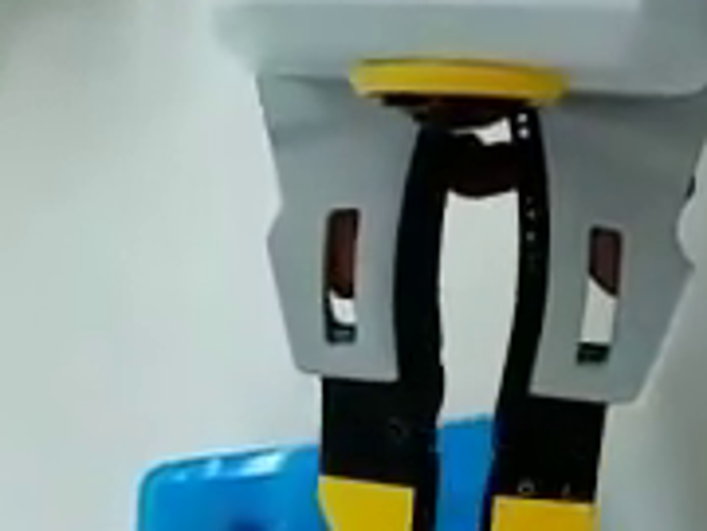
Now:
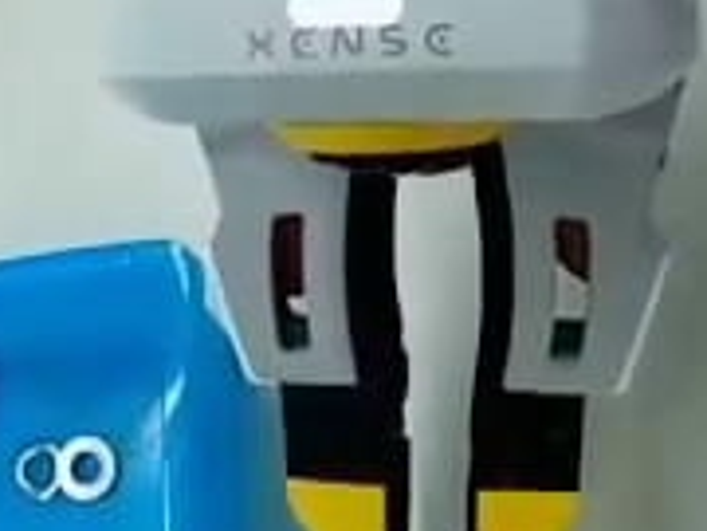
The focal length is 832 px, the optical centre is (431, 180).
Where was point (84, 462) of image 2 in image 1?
out of view
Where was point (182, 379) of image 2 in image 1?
out of view
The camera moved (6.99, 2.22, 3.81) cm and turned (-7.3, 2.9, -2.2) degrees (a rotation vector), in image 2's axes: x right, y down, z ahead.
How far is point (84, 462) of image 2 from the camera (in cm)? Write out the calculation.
In image 1: out of view, so can't triangulate
Depth by eye ≈ 22.7 cm
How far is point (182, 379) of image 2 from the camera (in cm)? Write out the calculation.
In image 1: out of view, so can't triangulate
Depth by eye ≈ 18.9 cm
